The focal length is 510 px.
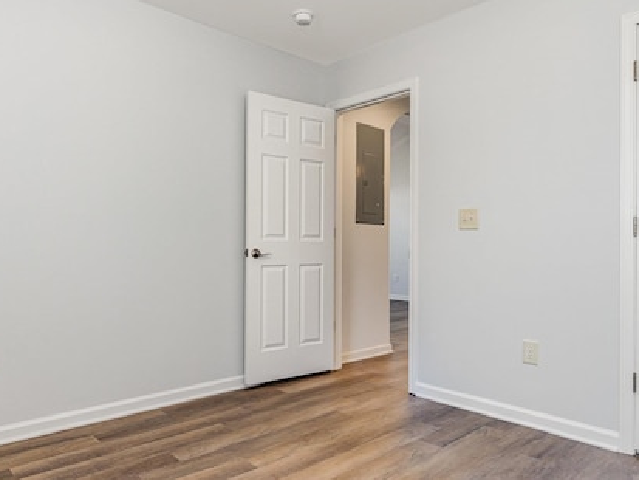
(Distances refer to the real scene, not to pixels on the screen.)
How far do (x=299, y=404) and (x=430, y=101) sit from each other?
2.09 meters

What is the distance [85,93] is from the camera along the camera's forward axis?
2803 millimetres

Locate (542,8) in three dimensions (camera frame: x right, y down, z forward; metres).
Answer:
(1.21, -1.25, 2.72)

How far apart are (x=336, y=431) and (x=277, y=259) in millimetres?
1317

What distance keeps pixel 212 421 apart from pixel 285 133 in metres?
1.96

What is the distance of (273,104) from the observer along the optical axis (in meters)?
3.53

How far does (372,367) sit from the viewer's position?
4021 mm

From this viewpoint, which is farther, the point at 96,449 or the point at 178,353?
the point at 178,353

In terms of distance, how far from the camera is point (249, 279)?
11.3 feet

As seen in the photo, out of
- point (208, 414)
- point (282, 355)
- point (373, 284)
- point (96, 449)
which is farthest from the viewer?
point (373, 284)

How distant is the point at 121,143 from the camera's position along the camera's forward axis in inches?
115

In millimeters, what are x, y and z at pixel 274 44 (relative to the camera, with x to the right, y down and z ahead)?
(-320, -1403, 3627)

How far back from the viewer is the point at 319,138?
378 centimetres

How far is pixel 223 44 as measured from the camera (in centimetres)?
341

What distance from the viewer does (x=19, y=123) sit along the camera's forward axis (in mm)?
2573

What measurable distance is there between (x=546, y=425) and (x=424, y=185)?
1.56 m

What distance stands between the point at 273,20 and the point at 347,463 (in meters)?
2.64

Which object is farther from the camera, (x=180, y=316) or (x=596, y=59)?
(x=180, y=316)

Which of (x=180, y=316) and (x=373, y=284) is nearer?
(x=180, y=316)

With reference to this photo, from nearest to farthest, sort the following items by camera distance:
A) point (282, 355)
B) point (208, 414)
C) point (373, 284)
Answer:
point (208, 414) < point (282, 355) < point (373, 284)

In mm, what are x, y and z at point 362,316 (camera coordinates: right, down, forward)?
(373, 655, 4315)

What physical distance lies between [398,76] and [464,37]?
53 centimetres

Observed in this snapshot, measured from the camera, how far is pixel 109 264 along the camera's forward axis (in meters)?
2.88
